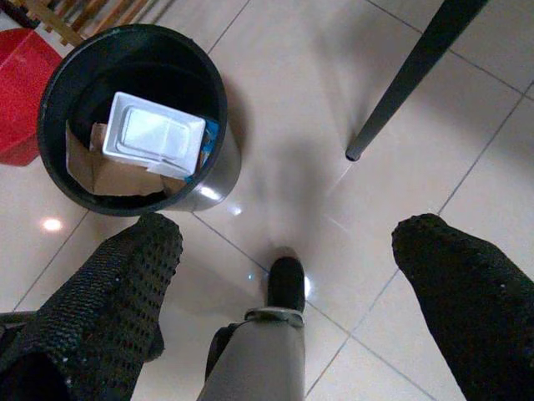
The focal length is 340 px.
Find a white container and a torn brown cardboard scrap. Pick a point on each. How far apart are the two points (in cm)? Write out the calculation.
White container: at (156, 137), depth ≈ 55.4 cm
Torn brown cardboard scrap: at (103, 175), depth ≈ 51.4 cm
Gap in the image plane ≈ 9.4 cm
Depth gap = 55.4 - 51.4 = 4.0 cm
Straight-line distance = sqrt(gap in the image plane^2 + depth gap^2) = sqrt(9.4^2 + 4.0^2) = 10.2 cm
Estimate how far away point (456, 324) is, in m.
0.073
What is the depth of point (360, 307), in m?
0.603
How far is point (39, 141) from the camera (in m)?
0.439
